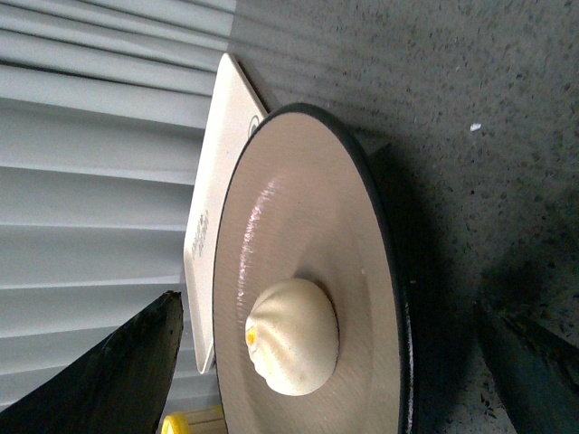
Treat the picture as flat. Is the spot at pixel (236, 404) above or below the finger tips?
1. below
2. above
1
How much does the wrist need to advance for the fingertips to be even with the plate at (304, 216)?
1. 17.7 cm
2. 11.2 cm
2
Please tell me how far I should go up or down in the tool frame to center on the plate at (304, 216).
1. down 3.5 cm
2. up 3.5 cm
1
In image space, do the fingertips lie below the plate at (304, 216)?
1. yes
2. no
1
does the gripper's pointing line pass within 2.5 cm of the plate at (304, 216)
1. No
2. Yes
1
